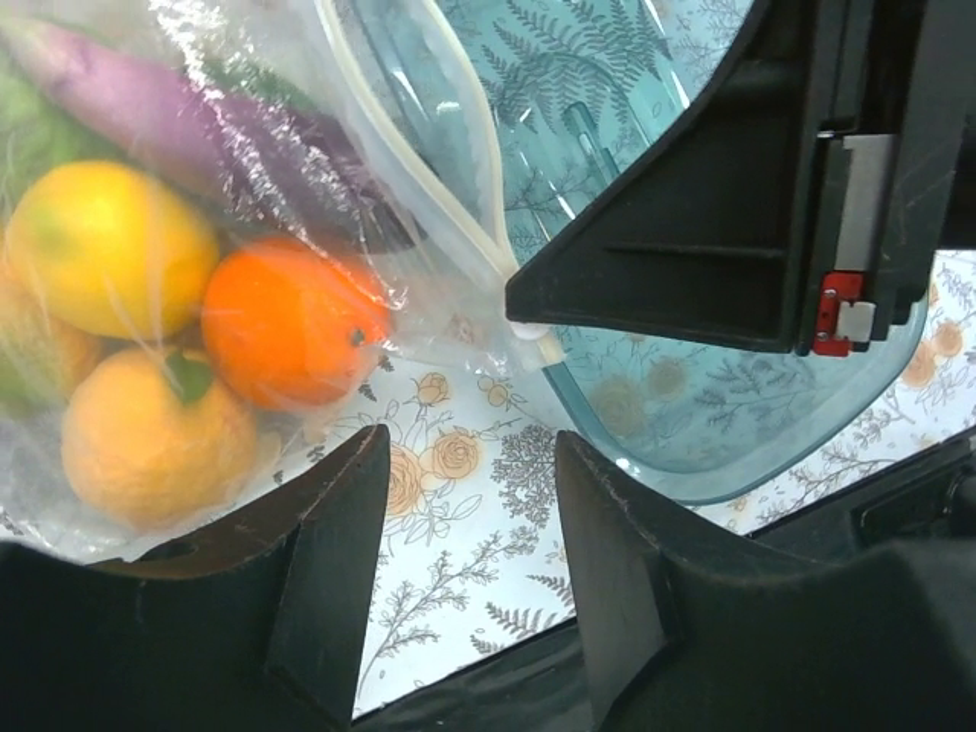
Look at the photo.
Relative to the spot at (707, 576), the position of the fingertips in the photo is higher.
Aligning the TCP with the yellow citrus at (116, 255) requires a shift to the left.
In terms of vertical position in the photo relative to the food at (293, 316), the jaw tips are further down.
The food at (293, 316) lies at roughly 21 centimeters from the camera.
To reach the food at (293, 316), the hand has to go left.
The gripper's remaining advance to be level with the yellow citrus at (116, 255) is 7 centimeters.
